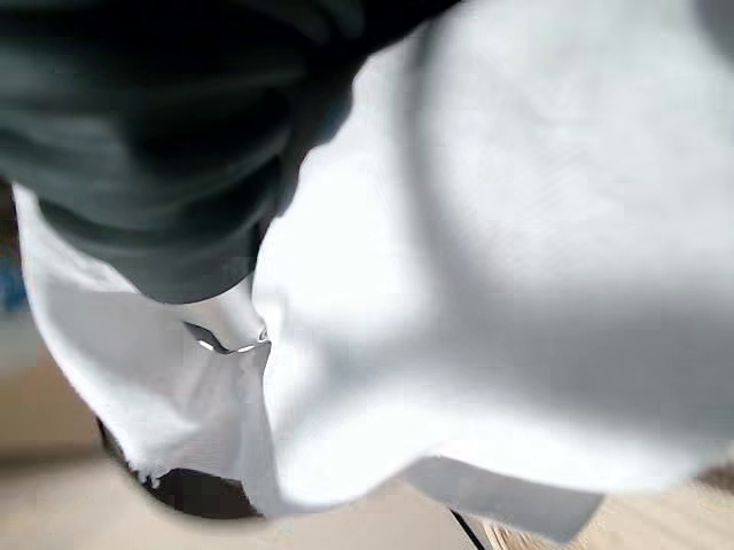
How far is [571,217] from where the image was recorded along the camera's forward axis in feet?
0.254

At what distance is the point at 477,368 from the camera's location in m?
0.086

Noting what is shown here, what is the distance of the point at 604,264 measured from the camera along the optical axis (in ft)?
0.246

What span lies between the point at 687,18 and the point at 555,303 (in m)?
0.063

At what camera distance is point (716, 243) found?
6.8 centimetres

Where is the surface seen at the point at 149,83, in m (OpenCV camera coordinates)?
(-0.035, -0.036, 0.063)

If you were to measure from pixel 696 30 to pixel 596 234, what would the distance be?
0.141 ft

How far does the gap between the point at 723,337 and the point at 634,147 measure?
0.040m

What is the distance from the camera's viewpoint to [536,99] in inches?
3.11

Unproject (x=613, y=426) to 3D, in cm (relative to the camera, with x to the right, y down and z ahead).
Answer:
(5.6, 2.9, 7.7)

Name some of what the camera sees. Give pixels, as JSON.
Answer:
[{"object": "white garment", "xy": [493, 229]}]

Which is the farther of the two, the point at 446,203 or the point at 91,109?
the point at 446,203

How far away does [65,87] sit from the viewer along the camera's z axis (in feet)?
0.190

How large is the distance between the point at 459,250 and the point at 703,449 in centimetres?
6.4

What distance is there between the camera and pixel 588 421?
3.10 inches

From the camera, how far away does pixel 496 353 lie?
0.278 ft

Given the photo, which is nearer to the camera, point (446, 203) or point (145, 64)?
point (145, 64)
